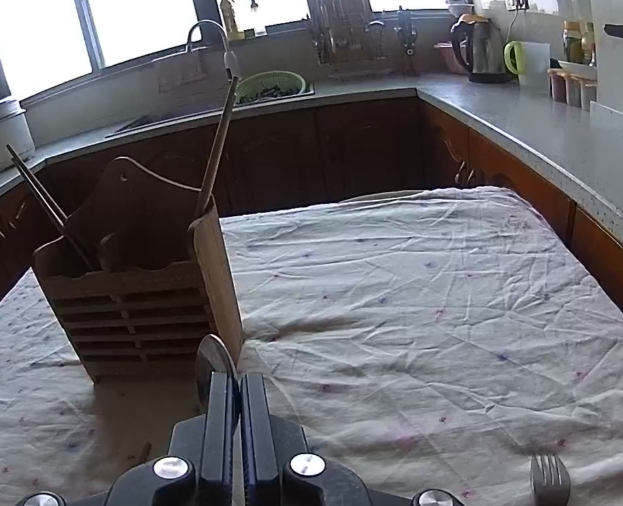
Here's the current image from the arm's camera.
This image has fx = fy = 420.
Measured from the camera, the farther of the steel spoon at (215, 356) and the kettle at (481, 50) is the kettle.
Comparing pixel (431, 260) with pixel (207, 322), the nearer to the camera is pixel (207, 322).
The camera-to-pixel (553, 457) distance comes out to 22.6 centimeters.
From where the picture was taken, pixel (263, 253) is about 52.4 centimeters away.
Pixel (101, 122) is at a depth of 188.7 centimeters.
